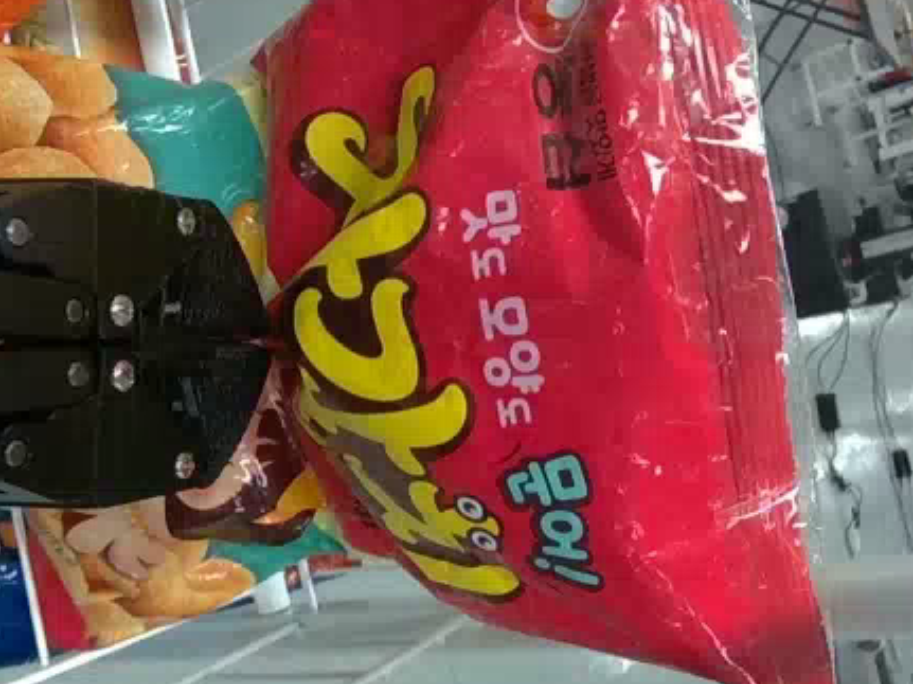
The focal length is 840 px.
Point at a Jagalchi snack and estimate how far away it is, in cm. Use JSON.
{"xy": [526, 231], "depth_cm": 14.8}
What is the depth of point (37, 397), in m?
0.114
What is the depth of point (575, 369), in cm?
14.6
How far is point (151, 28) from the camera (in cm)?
29.3
